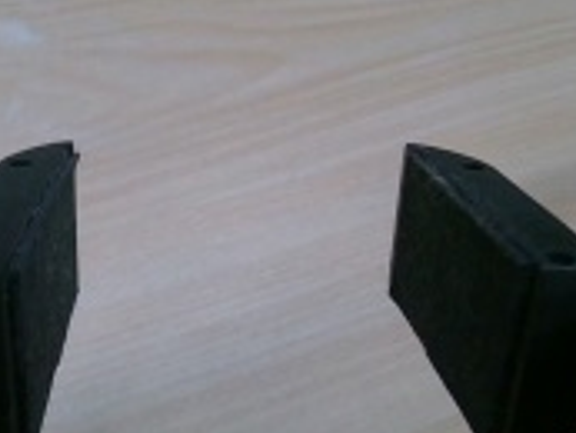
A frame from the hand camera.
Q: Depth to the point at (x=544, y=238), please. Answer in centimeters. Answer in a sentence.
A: The point at (x=544, y=238) sits 8.9 centimeters from the camera.
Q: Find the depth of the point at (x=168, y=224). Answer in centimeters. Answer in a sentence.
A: The depth of the point at (x=168, y=224) is 20.2 centimeters.
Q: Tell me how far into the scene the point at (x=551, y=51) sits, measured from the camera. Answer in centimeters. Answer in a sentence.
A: From the lens, the point at (x=551, y=51) is about 29.7 centimeters away.
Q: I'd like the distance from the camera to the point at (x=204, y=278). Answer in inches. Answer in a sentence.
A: The depth of the point at (x=204, y=278) is 7.7 inches.
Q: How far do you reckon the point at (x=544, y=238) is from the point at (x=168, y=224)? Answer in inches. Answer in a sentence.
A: distance from the point at (x=544, y=238) to the point at (x=168, y=224) is roughly 5.1 inches
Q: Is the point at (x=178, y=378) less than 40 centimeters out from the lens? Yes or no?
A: yes
